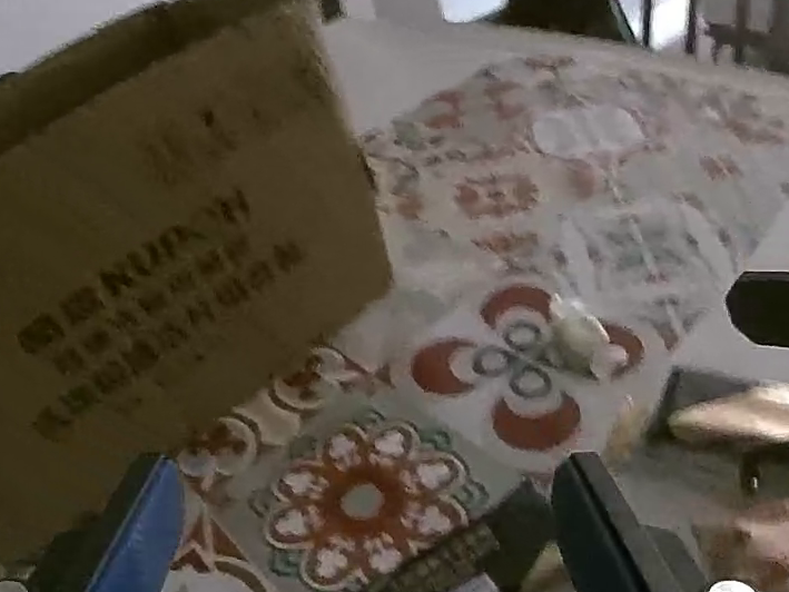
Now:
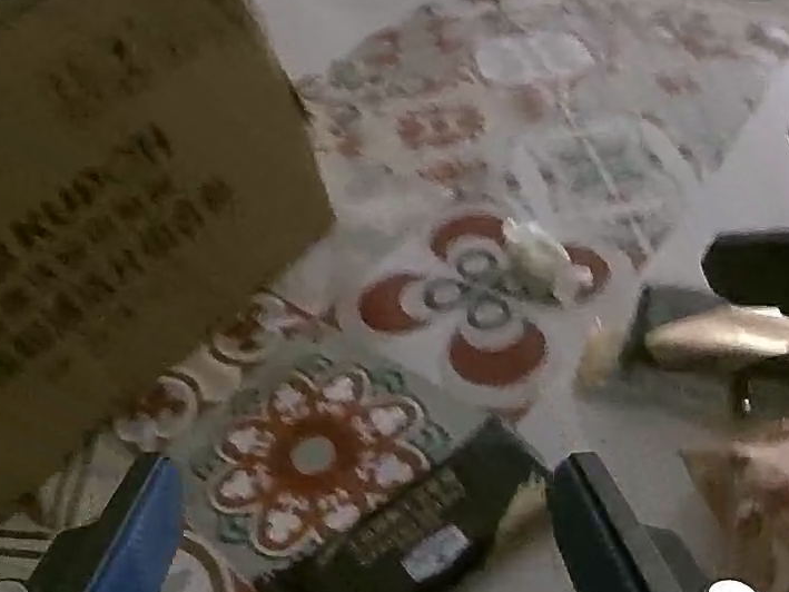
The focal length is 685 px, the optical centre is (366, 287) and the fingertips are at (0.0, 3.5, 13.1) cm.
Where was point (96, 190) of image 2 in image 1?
[179, 245]
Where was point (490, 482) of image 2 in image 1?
[521, 537]
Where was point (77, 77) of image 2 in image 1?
[170, 143]
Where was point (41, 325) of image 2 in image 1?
[119, 364]
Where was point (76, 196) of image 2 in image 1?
[160, 249]
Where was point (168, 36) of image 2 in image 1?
[255, 107]
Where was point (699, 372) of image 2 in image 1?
[715, 451]
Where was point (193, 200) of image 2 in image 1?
[266, 259]
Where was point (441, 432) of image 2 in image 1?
[481, 490]
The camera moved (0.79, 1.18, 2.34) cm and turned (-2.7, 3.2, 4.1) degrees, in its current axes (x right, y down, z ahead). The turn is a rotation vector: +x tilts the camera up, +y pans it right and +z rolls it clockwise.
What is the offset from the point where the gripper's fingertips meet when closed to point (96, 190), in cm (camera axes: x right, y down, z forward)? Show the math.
Same point in image 1: (179, 245)
Lens distortion: too large to triangulate
Estimated depth ~ 22.2 cm
Right of the camera ~ -9.3 cm
Down from the camera ~ -3.3 cm
Offset = (right, down, depth) - fingertips = (-9.3, -3.3, 22.2) - (0.0, 3.5, 13.1) = (-9.3, -6.8, 9.1) cm
Is that point where the fingertips would close? no
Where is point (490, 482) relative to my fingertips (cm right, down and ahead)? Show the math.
Same point in image 1: (521, 537)
Lens distortion: too large to triangulate
Estimated depth ~ 18.4 cm
Right of the camera ~ 3.5 cm
Down from the camera ~ 5.4 cm
Offset = (right, down, depth) - fingertips = (3.5, 5.4, 18.4) - (0.0, 3.5, 13.1) = (3.5, 1.9, 5.3) cm
Is that point where the fingertips would close? no
